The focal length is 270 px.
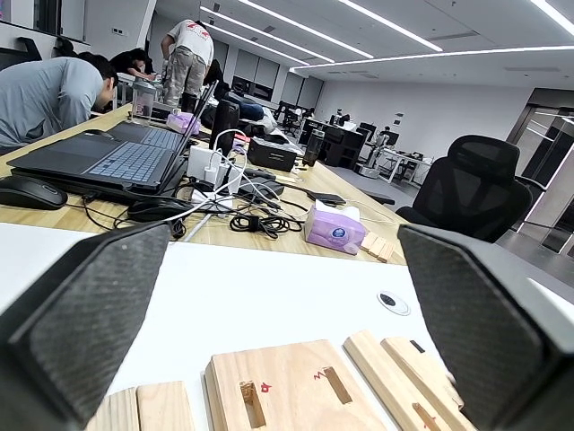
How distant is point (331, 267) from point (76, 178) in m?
0.512

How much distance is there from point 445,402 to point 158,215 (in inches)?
19.48

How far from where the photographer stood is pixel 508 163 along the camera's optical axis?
113.2 centimetres

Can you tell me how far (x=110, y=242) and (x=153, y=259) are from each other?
21 mm

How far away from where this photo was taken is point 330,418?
24.1cm

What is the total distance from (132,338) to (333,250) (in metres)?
0.572

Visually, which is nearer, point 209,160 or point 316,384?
point 316,384

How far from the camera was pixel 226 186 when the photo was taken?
64.1 cm

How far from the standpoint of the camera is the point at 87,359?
0.183 ft

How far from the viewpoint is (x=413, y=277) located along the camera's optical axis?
0.289 feet

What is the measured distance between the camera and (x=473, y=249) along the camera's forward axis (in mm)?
64

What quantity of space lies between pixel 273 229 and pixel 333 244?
142mm

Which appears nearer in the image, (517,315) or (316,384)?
(517,315)

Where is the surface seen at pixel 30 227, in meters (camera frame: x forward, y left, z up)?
(0.386, 0.364, -0.006)

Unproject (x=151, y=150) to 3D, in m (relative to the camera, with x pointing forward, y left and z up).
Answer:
(0.805, 0.399, 0.216)

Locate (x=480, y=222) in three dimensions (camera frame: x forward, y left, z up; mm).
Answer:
(1210, -865, 5)

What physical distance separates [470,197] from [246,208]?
112.1cm

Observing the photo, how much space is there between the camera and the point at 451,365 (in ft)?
0.220

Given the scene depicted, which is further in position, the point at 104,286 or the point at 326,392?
the point at 326,392

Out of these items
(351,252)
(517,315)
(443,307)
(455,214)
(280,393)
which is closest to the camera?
(517,315)

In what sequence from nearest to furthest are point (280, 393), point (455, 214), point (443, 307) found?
point (443, 307) < point (280, 393) < point (455, 214)

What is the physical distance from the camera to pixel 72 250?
0.199 feet

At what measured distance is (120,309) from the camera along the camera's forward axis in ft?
0.220
